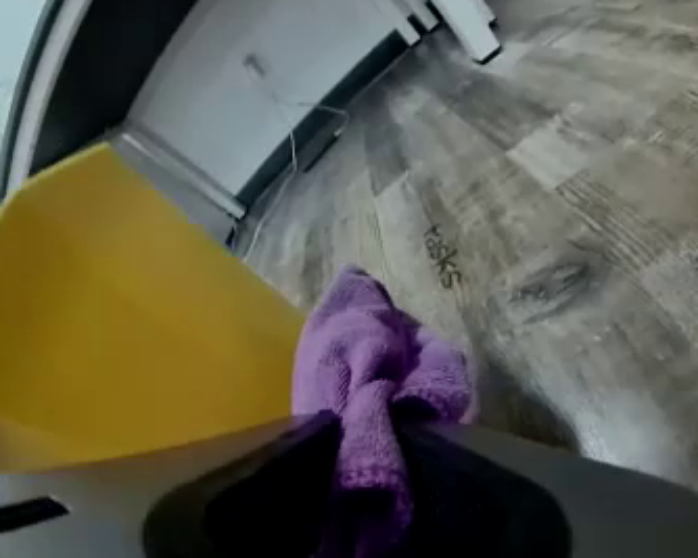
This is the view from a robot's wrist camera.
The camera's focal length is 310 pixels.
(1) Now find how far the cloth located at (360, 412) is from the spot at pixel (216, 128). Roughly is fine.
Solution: 1487 millimetres or so.
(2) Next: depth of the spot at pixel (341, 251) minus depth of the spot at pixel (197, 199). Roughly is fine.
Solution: Approximately -858 millimetres.
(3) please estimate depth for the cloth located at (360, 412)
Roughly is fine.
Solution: Around 101 millimetres.
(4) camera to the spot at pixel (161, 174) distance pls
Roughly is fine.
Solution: 1274 millimetres or so.
